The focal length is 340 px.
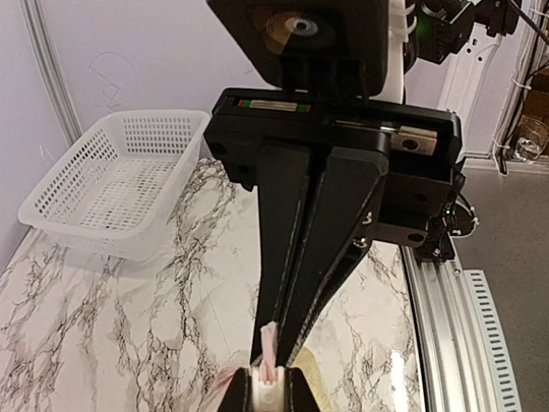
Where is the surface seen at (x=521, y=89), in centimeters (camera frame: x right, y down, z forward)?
(52.1, -24.4, 56.7)

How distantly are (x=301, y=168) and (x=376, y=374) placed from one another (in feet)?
1.205

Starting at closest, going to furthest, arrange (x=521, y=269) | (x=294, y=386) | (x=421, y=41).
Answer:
(x=294, y=386)
(x=421, y=41)
(x=521, y=269)

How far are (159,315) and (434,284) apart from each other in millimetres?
408

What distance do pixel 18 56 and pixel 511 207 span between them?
3.455ft

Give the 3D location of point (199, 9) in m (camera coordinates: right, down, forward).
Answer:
(-0.136, -0.361, 0.551)

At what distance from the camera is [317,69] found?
0.084m

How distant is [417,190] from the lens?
5.25 inches

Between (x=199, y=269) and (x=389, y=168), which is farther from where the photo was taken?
(x=199, y=269)

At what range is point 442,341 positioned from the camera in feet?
1.329

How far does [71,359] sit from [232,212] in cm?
36.1

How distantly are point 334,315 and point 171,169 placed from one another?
1.458 ft

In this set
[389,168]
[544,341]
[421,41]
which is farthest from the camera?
[544,341]

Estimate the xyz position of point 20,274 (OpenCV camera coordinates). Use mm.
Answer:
(-460, 125, 498)

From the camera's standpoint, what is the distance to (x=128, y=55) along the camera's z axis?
617mm

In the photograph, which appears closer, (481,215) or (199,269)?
(199,269)

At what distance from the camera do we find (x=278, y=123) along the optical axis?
12.3 centimetres

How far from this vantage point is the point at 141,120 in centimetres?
68.5

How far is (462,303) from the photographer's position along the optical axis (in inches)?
17.46

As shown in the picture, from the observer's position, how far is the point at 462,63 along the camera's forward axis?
0.379 m

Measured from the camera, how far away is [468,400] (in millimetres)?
338

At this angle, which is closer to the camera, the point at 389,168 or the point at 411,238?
the point at 389,168

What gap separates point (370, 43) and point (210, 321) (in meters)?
0.439
